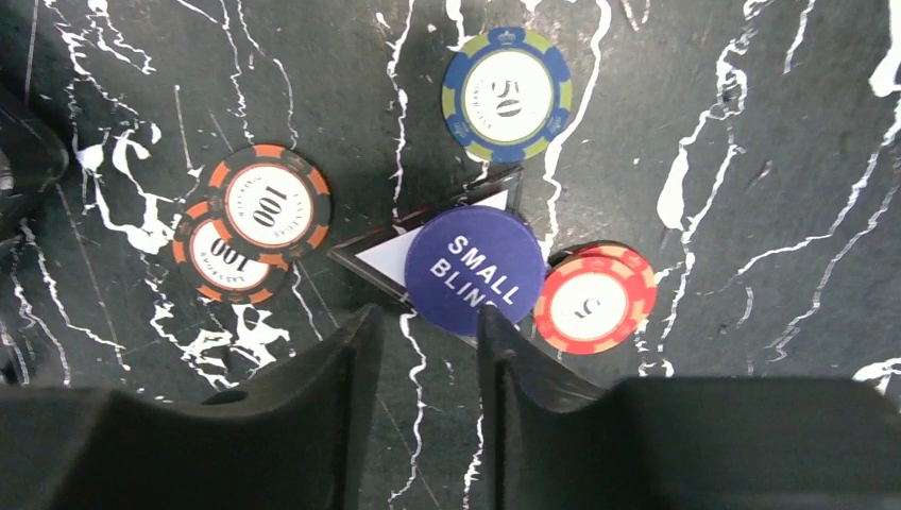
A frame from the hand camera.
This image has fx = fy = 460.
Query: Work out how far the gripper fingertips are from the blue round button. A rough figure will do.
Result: 2 centimetres
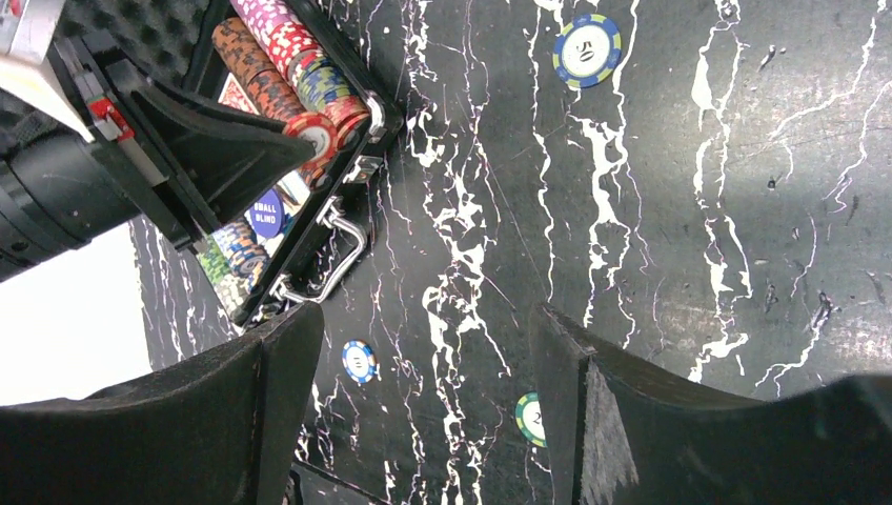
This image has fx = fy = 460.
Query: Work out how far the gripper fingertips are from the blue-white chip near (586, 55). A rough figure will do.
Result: 20 centimetres
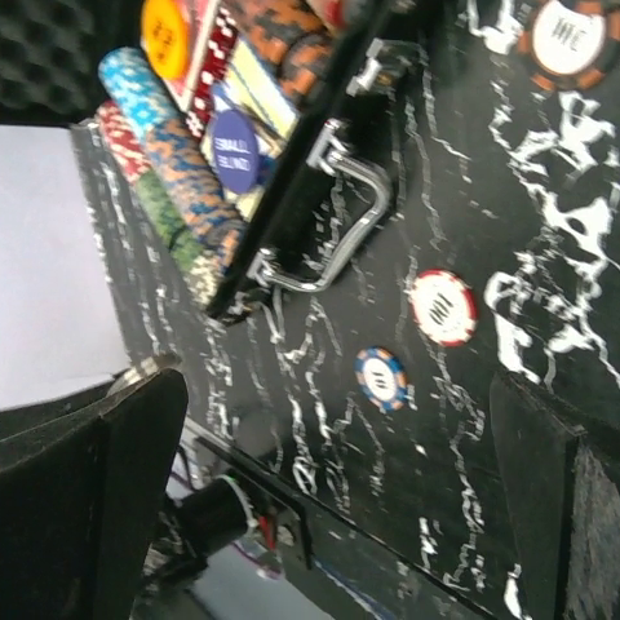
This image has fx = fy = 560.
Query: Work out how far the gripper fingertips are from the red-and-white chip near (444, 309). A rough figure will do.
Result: 15 centimetres
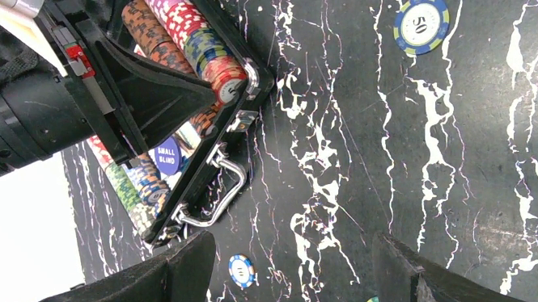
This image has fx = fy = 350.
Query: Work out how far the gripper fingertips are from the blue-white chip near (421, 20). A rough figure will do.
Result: 19 centimetres
